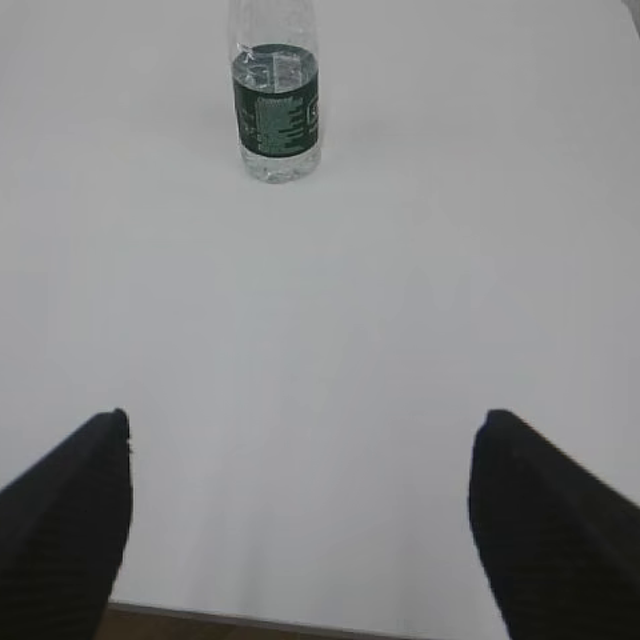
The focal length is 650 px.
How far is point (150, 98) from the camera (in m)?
0.54
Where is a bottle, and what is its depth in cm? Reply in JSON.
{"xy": [272, 103], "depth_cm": 42.4}
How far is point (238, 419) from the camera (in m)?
0.37
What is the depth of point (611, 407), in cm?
38.2
